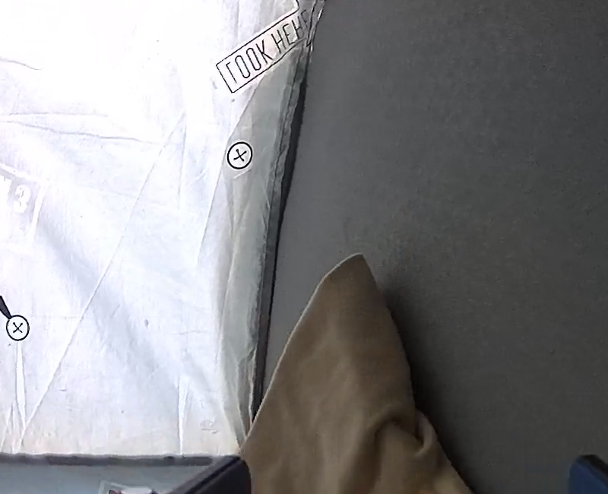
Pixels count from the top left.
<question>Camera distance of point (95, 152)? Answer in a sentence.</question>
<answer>From the viewpoint of this photo, point (95, 152) is 0.551 metres away.</answer>
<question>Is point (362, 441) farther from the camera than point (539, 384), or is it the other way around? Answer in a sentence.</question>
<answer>From the camera's viewpoint, the farther of point (362, 441) and point (539, 384) is point (362, 441).</answer>
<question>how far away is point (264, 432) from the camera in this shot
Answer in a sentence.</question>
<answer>In camera coordinates, point (264, 432) has a depth of 0.292 metres.</answer>
